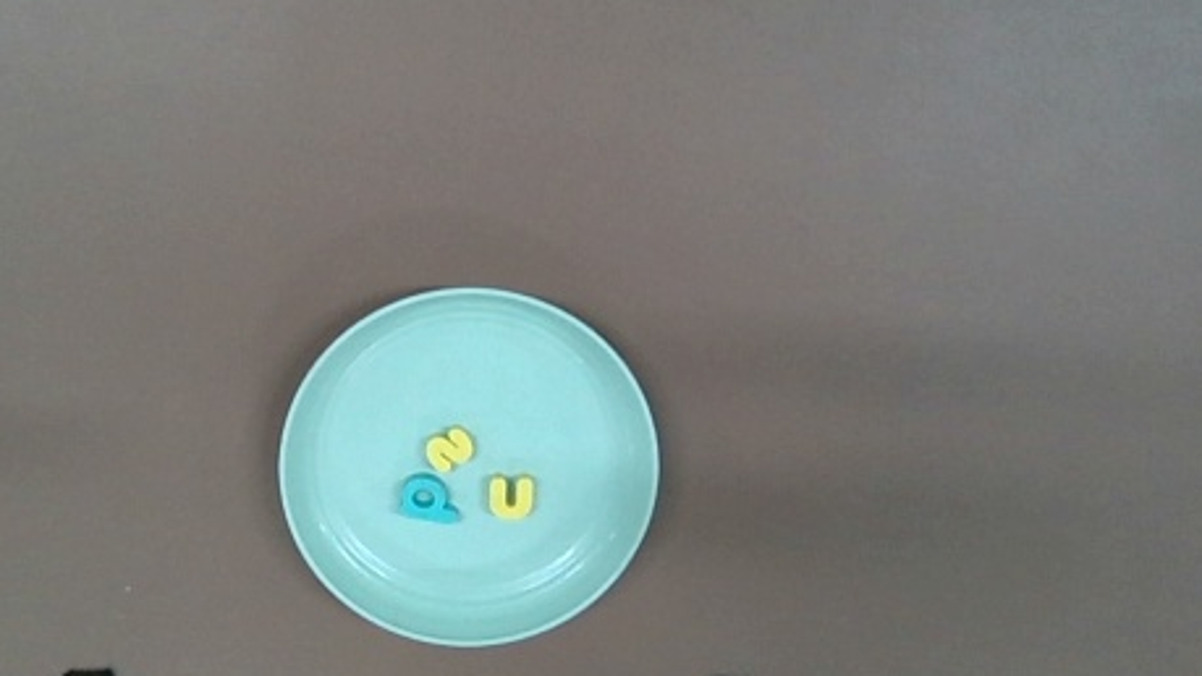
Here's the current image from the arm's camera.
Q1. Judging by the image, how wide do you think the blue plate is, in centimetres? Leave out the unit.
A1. 19.8

